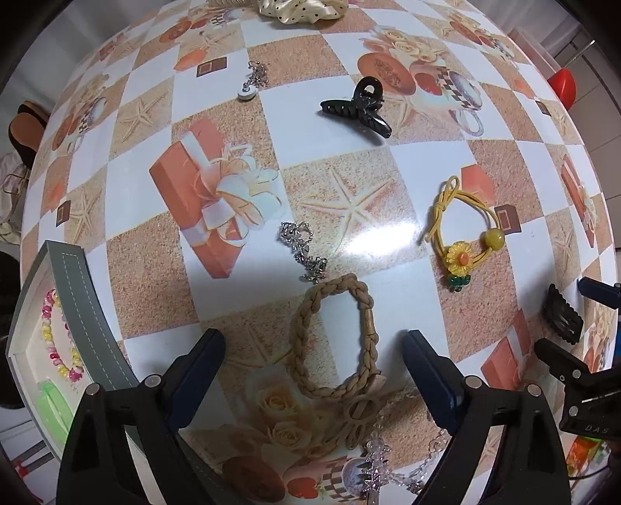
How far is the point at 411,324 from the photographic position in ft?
0.378

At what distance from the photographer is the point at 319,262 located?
11.7cm

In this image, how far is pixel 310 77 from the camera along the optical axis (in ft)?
0.412

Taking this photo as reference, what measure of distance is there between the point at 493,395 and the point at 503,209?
0.124 meters

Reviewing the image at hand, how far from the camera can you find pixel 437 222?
0.373 ft

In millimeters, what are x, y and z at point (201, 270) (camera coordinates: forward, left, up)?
(116, 58, -3)

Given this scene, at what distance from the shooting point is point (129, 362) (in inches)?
4.36

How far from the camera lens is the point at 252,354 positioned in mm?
114

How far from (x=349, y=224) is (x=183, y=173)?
0.101 meters

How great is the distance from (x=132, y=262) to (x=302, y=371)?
11.8 cm

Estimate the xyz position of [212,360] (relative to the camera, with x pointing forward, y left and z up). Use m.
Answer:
(0.096, 0.046, -0.043)

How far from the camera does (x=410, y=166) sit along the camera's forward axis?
121 millimetres

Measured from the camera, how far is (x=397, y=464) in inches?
4.26

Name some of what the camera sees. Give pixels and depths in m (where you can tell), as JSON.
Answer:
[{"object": "glossy checkered tabletop", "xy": [349, 117], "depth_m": 0.119}, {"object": "braided bracelet", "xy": [334, 338]}, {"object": "grey tray", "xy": [84, 307]}]

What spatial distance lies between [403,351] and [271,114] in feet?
0.503
